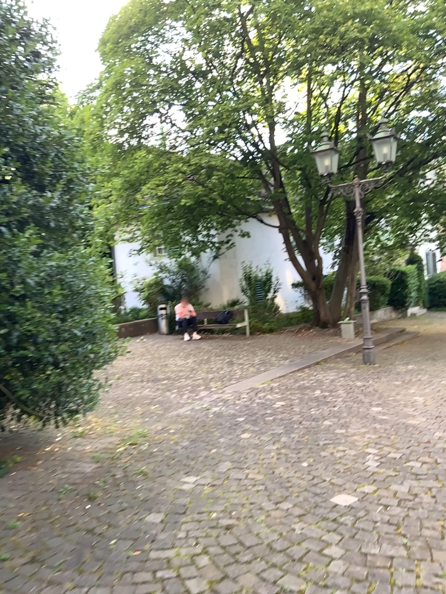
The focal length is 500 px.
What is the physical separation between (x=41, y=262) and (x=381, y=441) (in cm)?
292

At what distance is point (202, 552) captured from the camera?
95.9 inches

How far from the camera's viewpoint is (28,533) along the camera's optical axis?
8.98ft

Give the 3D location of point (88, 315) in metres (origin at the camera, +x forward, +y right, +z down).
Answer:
(3.65, -0.98, 0.18)

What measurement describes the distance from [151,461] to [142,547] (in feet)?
4.28

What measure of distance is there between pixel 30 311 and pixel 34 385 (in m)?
0.55

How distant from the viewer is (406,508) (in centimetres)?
280

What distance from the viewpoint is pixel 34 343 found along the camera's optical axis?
3.46 m

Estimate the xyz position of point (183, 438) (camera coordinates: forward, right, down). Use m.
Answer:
(4.43, -0.34, 1.32)

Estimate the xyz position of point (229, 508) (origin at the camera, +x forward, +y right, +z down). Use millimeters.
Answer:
(2924, 47, 1280)

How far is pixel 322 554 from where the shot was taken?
2.36 metres

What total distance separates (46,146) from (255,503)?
2.68 m

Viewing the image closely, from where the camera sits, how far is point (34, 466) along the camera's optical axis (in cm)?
378

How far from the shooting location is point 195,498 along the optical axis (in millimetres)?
3086

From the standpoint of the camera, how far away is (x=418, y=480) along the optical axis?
317cm

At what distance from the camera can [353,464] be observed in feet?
11.5
